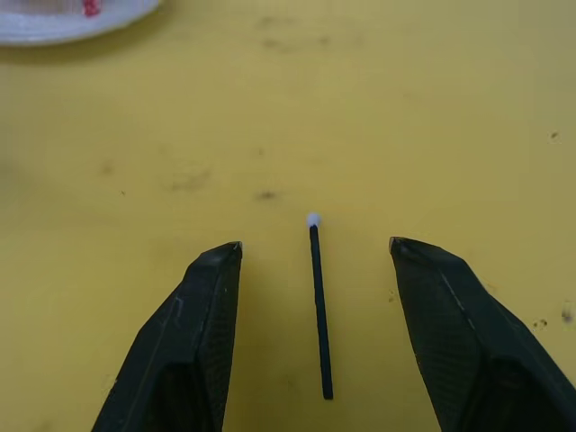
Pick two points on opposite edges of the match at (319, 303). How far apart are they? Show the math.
Actual size ≈ 5.7 cm
Edge pixels: (313, 213), (327, 399)
Size in pixels = √((327 - 313)² + (399 - 213)²) = 187 px
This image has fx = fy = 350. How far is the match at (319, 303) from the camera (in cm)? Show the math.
Depth = focal length · actual size / size in pixels = 350 · 5.7 / 187 = 10.7 cm
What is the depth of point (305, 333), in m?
0.100
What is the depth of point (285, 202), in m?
0.126
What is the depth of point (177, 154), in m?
0.137
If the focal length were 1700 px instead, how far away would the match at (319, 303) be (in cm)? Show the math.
Depth = focal length · actual size / size in pixels = 1700 · 5.7 / 187 = 51.8 cm
